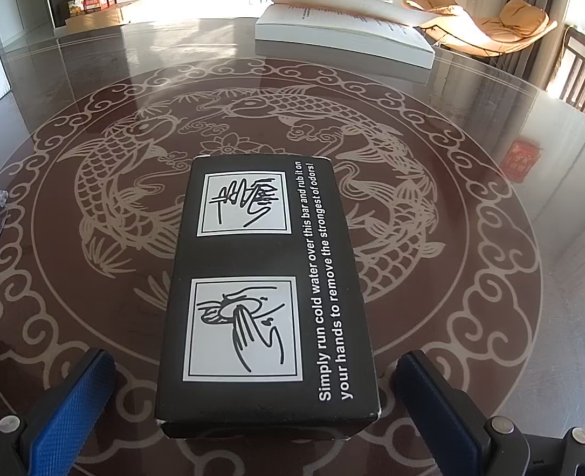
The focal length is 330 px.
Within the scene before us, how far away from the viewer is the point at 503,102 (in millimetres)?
307

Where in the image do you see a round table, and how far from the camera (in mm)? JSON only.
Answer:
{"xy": [491, 297], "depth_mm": 136}

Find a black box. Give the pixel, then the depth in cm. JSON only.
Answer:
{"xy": [270, 297], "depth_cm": 8.9}

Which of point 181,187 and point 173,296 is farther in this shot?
point 181,187

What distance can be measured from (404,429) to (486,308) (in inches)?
2.75

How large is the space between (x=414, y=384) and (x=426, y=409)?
0.036ft

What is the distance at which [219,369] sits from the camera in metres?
0.075

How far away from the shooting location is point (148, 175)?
165 mm

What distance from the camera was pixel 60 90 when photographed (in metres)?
0.242

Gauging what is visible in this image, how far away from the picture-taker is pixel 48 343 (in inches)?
3.97

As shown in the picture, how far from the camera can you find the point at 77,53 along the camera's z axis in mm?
319

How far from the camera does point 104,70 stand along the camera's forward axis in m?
0.266

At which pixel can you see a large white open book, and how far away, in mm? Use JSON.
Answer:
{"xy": [343, 30], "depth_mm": 308}

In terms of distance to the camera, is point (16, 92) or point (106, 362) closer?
point (106, 362)

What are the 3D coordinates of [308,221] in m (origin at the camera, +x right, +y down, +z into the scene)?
(0.005, -0.005, 0.108)

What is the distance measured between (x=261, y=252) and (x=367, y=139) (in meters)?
0.138

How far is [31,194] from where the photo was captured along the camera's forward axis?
0.151 metres

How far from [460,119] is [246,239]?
242 mm

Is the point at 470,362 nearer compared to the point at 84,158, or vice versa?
the point at 470,362

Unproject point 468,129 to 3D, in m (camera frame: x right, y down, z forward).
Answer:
(0.148, -0.091, 0.238)
